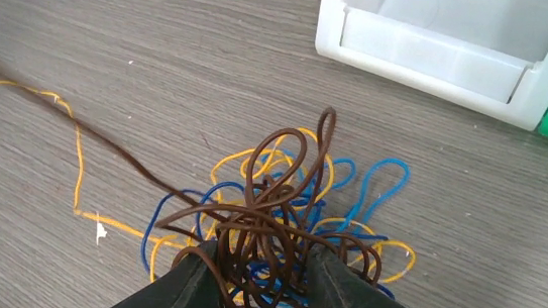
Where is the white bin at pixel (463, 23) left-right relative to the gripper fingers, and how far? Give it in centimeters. 11.5 to the right
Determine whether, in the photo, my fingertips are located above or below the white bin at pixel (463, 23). below
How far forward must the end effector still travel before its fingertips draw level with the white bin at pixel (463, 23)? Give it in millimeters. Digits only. 157
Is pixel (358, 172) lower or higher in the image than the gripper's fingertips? higher
